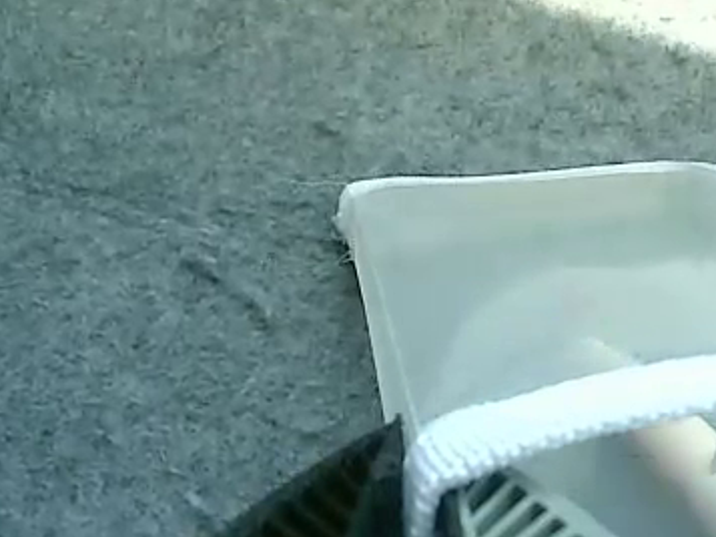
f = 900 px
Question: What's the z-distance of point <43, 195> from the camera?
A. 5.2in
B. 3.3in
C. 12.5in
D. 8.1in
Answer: C

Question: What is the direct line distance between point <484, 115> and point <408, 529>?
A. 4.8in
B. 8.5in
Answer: B

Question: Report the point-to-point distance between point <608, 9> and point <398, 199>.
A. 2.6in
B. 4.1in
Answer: B

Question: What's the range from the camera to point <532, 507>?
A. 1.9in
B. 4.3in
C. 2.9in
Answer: B

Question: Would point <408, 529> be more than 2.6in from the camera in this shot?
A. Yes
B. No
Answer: A

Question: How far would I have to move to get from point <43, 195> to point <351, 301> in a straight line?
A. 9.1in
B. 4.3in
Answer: B

